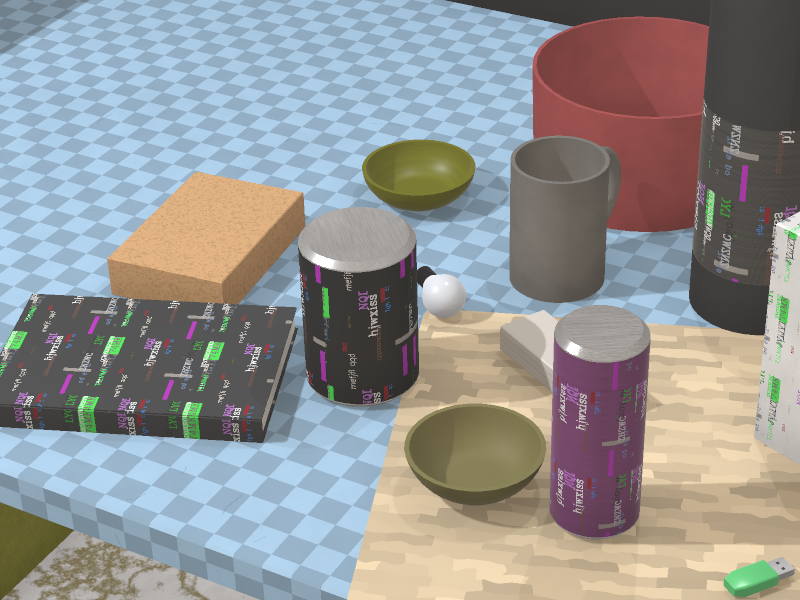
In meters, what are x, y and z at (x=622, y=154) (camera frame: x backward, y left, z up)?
(-1.324, -0.159, 0.104)

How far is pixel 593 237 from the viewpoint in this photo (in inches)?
49.71

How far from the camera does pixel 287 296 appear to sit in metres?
1.297

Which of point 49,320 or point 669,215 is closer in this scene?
point 49,320

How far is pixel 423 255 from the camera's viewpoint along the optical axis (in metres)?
1.338

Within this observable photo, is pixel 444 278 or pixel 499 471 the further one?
pixel 444 278

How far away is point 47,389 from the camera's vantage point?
1.181 m

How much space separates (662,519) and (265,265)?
0.374 m

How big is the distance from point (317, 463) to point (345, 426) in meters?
0.040

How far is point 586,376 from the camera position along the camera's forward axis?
100.8 cm

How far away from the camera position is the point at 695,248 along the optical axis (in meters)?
1.250

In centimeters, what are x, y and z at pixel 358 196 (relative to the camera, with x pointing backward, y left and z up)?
(-141.1, 3.2, 7.9)

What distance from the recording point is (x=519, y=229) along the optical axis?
1.267 metres

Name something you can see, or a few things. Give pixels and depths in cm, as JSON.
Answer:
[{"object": "bowl", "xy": [418, 174], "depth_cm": 142.5}, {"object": "can", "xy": [598, 420], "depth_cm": 102.2}]

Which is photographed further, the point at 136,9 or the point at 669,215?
the point at 136,9

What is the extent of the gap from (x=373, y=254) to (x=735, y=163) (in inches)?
9.56

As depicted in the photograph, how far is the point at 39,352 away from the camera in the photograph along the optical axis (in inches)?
47.86

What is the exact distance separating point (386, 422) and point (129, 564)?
3.791ft
